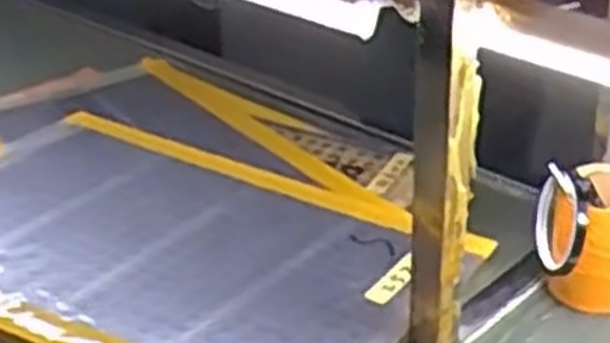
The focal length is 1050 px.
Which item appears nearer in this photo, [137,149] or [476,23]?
[476,23]

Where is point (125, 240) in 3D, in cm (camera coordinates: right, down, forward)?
(-14.8, 5.8, 90.8)

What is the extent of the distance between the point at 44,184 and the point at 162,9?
0.390m

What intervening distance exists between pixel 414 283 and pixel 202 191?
0.834ft

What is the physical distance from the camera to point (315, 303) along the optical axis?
2.779 feet

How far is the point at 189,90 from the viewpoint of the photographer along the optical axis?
1.118 metres

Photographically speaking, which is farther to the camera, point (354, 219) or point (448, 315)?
point (354, 219)

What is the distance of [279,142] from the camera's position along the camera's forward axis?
3.419 ft

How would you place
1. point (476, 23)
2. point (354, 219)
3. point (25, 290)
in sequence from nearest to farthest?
point (476, 23)
point (25, 290)
point (354, 219)

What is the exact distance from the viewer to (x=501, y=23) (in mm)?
725

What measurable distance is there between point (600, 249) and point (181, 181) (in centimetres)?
40.1

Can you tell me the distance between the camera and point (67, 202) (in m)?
0.935

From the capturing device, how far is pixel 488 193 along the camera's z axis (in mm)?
1005

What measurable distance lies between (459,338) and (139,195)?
329mm

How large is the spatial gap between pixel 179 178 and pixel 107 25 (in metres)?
0.393

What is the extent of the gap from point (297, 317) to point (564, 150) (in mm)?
327

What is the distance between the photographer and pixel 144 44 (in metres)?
1.356

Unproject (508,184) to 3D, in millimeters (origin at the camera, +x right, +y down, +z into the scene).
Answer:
(197, 12, 1002)

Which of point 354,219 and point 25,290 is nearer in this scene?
point 25,290

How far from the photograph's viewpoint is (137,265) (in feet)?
2.895

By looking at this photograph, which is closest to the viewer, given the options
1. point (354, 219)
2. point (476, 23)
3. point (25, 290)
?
point (476, 23)

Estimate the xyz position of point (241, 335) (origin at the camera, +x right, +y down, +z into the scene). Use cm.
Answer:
(-4.6, 12.2, 79.4)

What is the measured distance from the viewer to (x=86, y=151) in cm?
101.8
